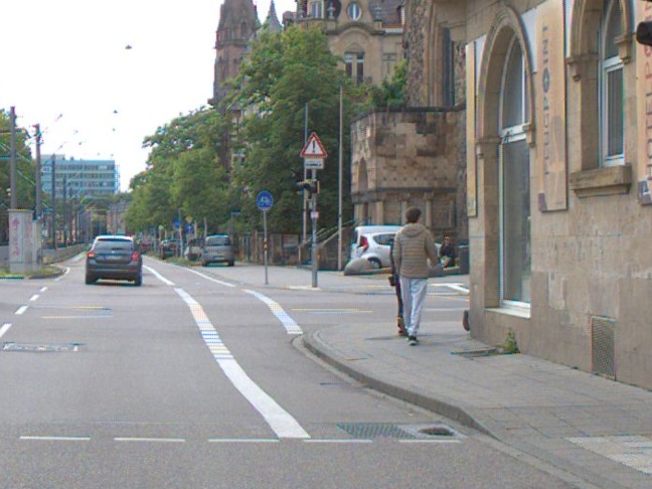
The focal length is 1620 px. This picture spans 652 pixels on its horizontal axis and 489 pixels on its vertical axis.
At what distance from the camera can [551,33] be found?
1822cm

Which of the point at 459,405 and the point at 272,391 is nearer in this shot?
the point at 459,405

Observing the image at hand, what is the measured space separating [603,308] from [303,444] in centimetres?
554

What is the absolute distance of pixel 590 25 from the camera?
17113 millimetres

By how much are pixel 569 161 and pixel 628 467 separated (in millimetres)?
7140

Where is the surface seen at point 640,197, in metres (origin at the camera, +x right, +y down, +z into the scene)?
(2.88, -0.41, 15.41)

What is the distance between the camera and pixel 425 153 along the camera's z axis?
73.2 m

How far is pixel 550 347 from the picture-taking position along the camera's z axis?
60.8 ft

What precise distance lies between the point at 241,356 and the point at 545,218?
4859mm

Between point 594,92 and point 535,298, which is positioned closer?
point 594,92

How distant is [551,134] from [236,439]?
7.34 m

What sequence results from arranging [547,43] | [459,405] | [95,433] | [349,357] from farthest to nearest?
[349,357] → [547,43] → [459,405] → [95,433]

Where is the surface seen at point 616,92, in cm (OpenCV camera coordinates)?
(296, -150, 1711)

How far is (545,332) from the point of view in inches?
733

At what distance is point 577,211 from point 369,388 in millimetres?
2810

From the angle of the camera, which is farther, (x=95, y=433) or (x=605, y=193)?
(x=605, y=193)

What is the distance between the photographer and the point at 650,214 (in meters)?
15.1

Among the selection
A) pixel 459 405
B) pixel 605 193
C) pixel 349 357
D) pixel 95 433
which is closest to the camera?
pixel 95 433

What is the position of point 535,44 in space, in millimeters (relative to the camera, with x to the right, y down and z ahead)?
(2359, -2157, 18729)

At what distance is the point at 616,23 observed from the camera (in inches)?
674

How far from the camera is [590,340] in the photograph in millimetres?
17045

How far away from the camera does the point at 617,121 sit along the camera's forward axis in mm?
17117

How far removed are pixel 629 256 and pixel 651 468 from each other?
16.9ft
